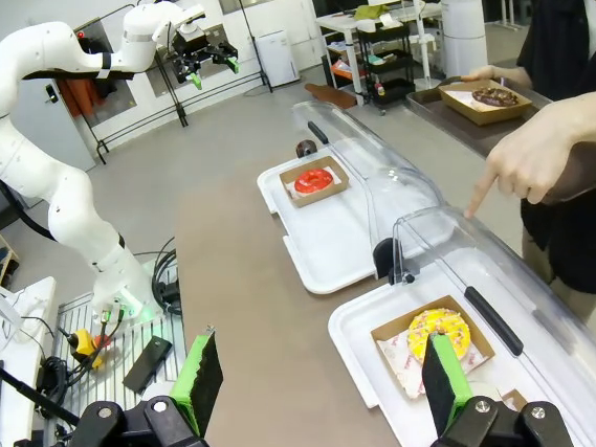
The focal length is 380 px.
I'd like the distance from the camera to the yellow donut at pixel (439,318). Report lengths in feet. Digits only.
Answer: 1.7
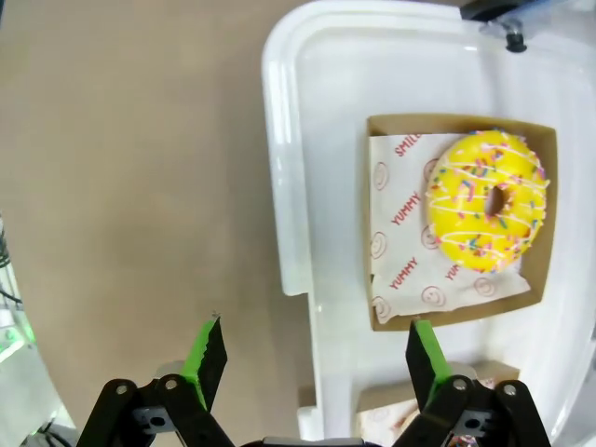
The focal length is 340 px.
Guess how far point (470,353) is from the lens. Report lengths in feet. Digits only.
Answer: 0.8
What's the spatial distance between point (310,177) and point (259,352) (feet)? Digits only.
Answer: 0.4
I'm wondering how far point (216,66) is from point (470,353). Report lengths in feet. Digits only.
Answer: 1.0
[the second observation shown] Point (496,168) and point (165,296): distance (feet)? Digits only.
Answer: 0.8
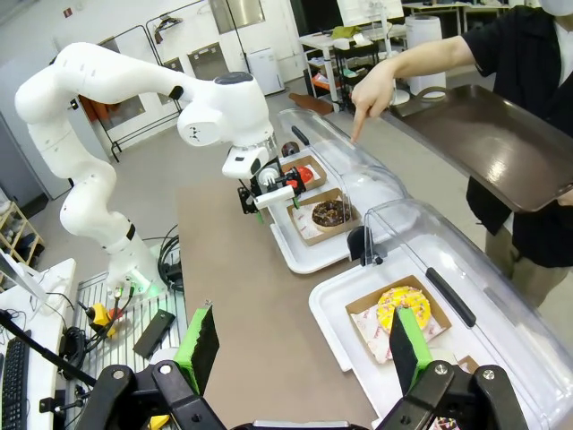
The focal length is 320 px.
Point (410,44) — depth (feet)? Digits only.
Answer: 8.7
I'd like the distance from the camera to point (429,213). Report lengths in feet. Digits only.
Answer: 2.1
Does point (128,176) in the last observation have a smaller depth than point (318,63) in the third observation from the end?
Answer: Yep.
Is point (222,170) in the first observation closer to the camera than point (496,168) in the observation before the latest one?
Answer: Nope.
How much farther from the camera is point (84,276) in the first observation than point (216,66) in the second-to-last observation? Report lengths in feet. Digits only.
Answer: 6.4
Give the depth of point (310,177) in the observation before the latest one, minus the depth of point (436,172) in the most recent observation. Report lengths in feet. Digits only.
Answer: -6.2
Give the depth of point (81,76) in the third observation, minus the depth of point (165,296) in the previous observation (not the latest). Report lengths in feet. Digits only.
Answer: 0.8
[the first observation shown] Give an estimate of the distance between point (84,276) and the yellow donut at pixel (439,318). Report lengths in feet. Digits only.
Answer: 7.5
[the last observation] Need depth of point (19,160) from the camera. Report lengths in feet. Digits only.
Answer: 9.3
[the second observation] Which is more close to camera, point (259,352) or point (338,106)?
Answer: point (338,106)
